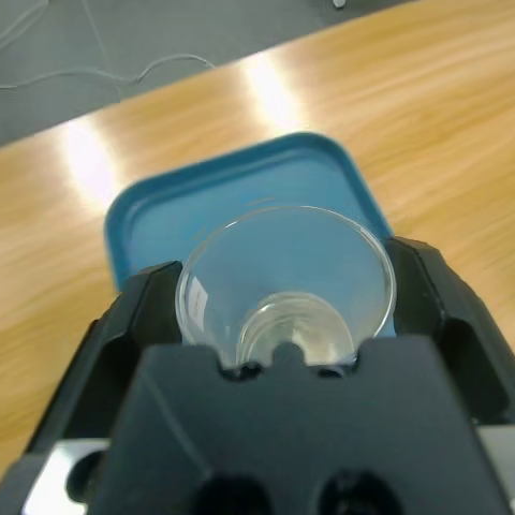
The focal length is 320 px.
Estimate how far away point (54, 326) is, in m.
0.195
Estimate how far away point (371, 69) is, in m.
0.264
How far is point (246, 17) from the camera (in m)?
1.427
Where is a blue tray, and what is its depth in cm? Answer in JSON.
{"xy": [163, 215], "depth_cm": 21.9}
